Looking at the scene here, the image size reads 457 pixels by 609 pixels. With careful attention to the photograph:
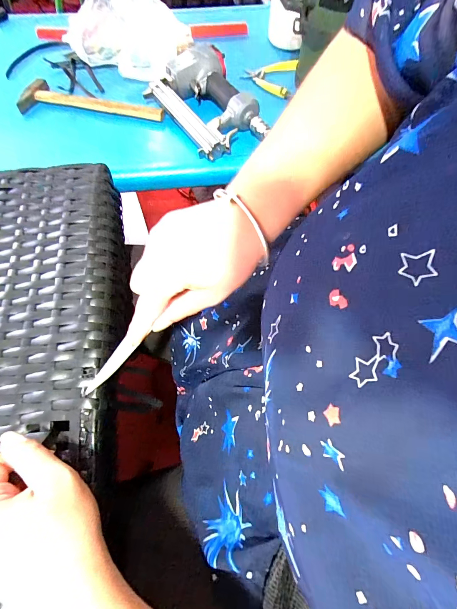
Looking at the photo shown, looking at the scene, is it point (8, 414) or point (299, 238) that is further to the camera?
point (8, 414)

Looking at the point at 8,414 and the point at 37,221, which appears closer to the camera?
the point at 8,414

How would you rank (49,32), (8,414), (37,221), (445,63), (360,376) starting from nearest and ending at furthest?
(360,376) < (445,63) < (8,414) < (37,221) < (49,32)

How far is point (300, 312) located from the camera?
0.168 m

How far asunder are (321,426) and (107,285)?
0.258m

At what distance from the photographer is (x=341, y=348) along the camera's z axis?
148mm

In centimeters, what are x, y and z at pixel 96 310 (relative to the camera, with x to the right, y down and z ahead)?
(-13.2, 0.6, 29.7)

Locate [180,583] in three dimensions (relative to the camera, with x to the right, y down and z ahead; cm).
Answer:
(-4.2, 24.7, 26.2)

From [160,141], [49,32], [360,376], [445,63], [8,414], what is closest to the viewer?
[360,376]

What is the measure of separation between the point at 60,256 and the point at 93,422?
17.6 centimetres

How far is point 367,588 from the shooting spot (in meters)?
0.108

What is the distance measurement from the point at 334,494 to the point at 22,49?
3.156 ft

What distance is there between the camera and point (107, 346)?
0.287 meters

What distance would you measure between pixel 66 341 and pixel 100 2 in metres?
0.724

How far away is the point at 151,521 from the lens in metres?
0.290

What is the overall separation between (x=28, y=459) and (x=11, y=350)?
0.378 feet

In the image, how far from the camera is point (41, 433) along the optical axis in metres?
0.250

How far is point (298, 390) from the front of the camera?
6.05 inches

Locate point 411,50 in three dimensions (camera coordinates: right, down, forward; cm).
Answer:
(11.9, -16.5, 19.2)

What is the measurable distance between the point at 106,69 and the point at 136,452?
0.875 meters

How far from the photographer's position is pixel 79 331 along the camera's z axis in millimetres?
283

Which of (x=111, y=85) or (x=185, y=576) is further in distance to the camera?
(x=111, y=85)

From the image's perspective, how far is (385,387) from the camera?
0.123 m
